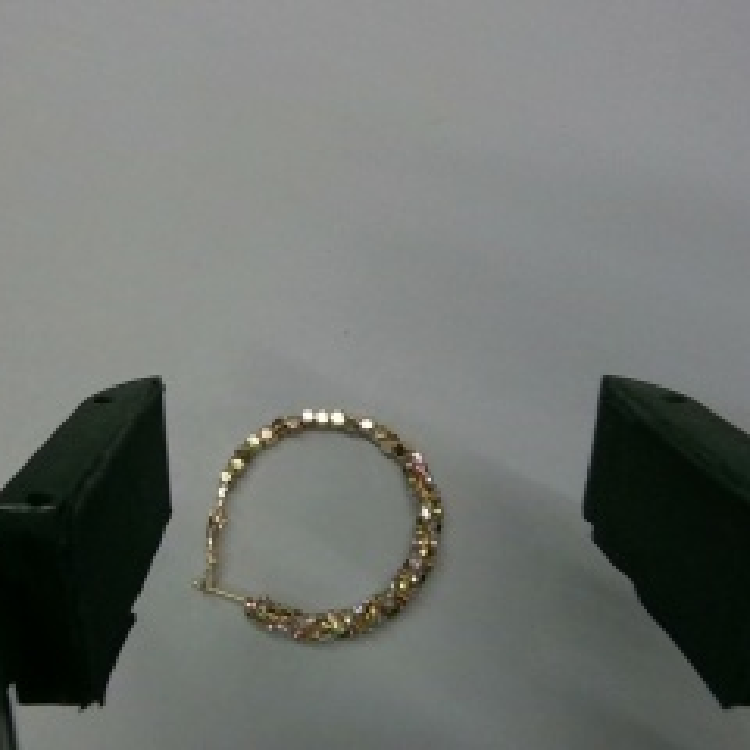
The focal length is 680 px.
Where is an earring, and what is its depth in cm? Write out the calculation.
Location: (335, 623)
Edges: (295, 639), (355, 415)
Span in pixels = √((355 − 295)² + (639 − 415)²) = 232 px
Actual span ≈ 4.4 cm
Distance = focal length × actual span / span in pixels = 680 × 4.4 / 232 = 12.9 cm
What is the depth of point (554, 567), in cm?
12.0
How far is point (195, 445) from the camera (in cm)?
14.0
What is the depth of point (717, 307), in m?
0.140
